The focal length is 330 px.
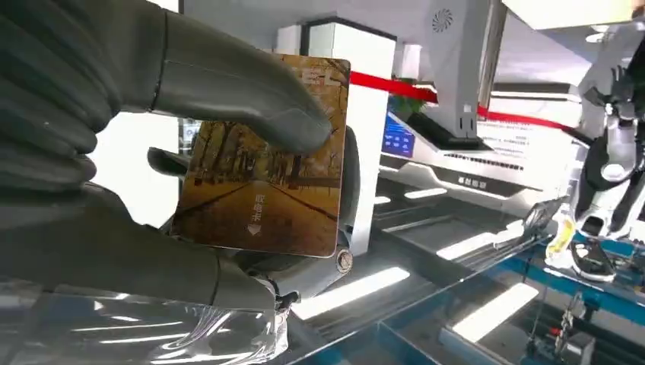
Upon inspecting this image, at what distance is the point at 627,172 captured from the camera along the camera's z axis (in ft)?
4.970

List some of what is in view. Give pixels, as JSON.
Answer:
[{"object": "golden-brown card", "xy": [265, 178]}]

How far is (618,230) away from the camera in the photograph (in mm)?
1651

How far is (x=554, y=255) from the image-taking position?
6.312ft

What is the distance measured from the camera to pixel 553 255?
1.927 m

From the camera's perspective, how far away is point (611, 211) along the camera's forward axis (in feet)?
5.168
